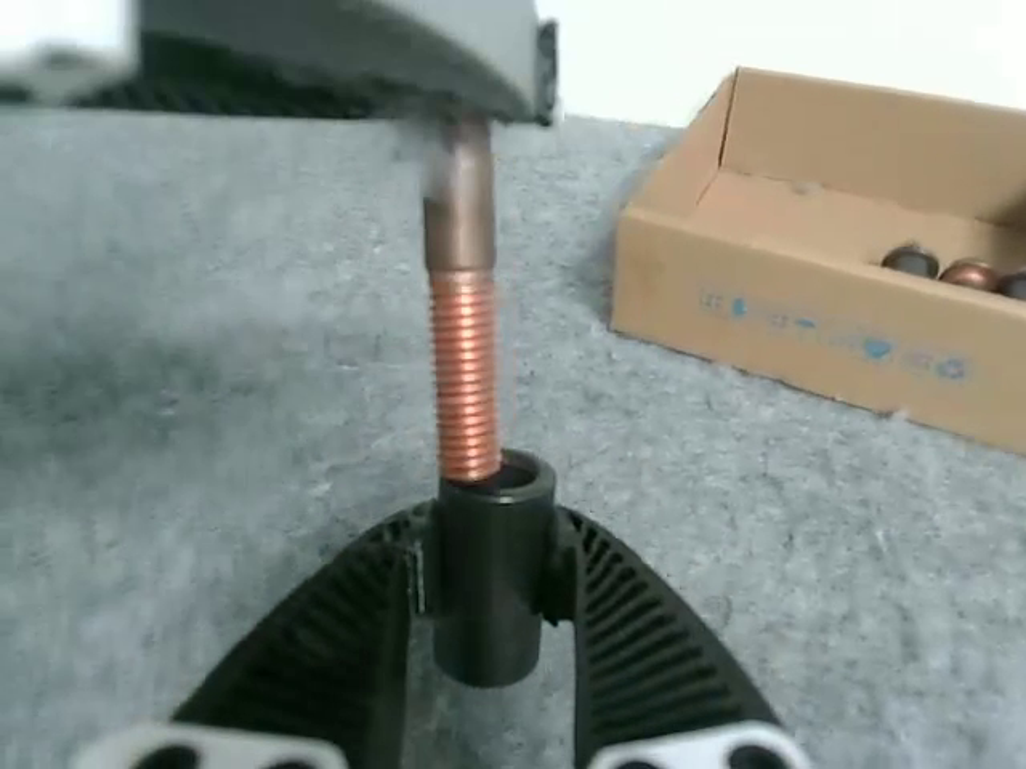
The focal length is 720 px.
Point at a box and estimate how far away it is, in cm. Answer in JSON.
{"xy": [909, 343], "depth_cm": 22.6}
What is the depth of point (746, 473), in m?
0.230
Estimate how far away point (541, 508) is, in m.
0.110
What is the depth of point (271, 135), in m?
0.425
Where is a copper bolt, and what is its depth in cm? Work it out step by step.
Location: (457, 196)
Edge pixels: (457, 121), (464, 481)
Size in pixels = sqrt((464 - 457)^2 + (481 - 121)^2) = 360 px
True size ≈ 5.2 cm
Distance = focal length * true size / size in pixels = 720 * 5.2 / 360 = 10.4 cm
